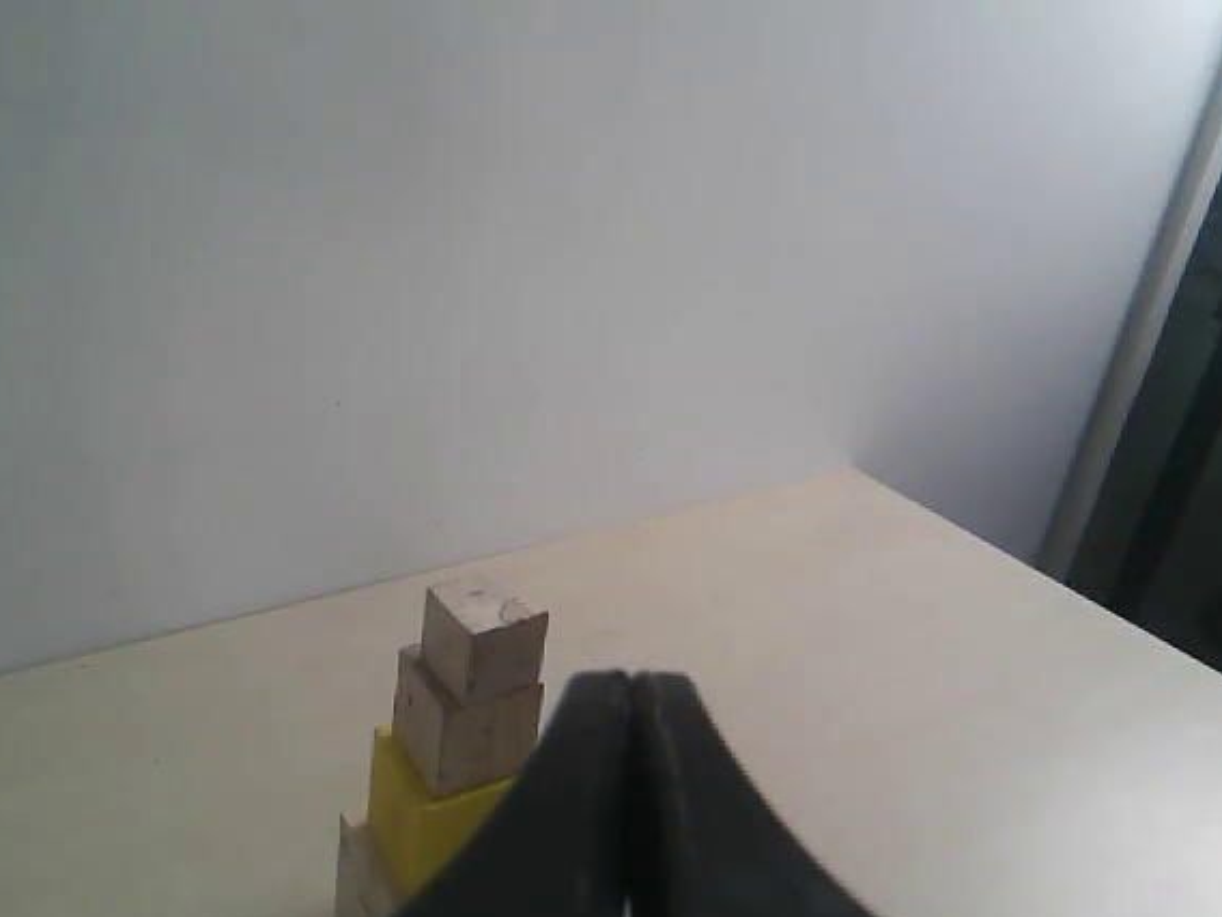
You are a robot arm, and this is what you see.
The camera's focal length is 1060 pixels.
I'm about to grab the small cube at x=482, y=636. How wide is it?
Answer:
5.3 cm.
